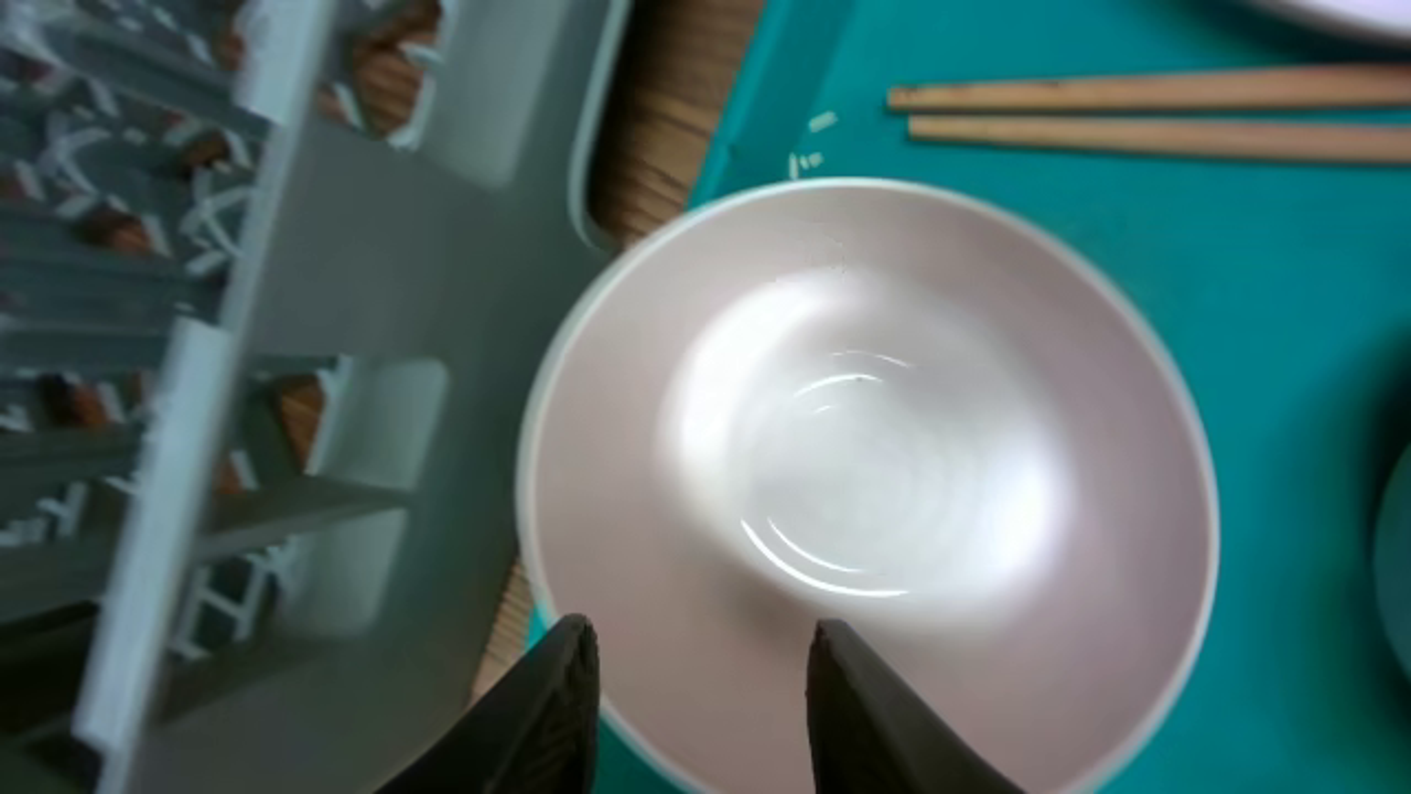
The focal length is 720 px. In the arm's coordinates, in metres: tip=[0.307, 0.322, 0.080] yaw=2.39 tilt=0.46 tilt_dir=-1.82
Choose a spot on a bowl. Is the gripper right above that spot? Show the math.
Bowl: at (865, 431)
Going straight down, the gripper lands at: (772, 535)
Offset right in the picture ≈ 0.021 m
Offset up in the picture ≈ 0.025 m
Picture right, in the arm's axes = (cos(yaw), sin(yaw)) = (cos(2.39), sin(2.39)) = (-0.731, 0.683)
Picture up, in the arm's axes = (-sin(yaw), cos(yaw)) = (-0.683, -0.731)
Move = offset right × picture right + offset up × picture up = 0.021 × (-0.731, 0.683) + 0.025 × (-0.683, -0.731) = (-0.032, -0.004) m
New position = tip + move = (0.307, 0.322) + (-0.032, -0.004) = (0.275, 0.318) m
Distance to move = √((-0.032)² + (-0.004)²) = 0.032 m
Lined up (within 0.02 m)? 0.032 ≥ 0.02, so no
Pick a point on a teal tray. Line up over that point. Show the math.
Teal tray: at (1257, 252)
Going straight down, the gripper lands at: (772, 535)
Offset right in the picture ≈ 0.101 m
Offset up in the picture ≈ 0.064 m
Picture right, in the arm's axes = (cos(yaw), sin(yaw)) = (cos(2.39), sin(2.39)) = (-0.731, 0.683)
Picture up, in the arm's axes = (-sin(yaw), cos(yaw)) = (-0.683, -0.731)
Move = offset right × picture right + offset up × picture up = 0.101 × (-0.731, 0.683) + 0.064 × (-0.683, -0.731) = (-0.118, 0.022) m
New position = tip + move = (0.307, 0.322) + (-0.118, 0.022) = (0.189, 0.344) m
Distance to move = √((-0.118)² + 0.022²) = 0.120 m
Lined up already (within 0.02 m)? 0.120 ≥ 0.02, so no
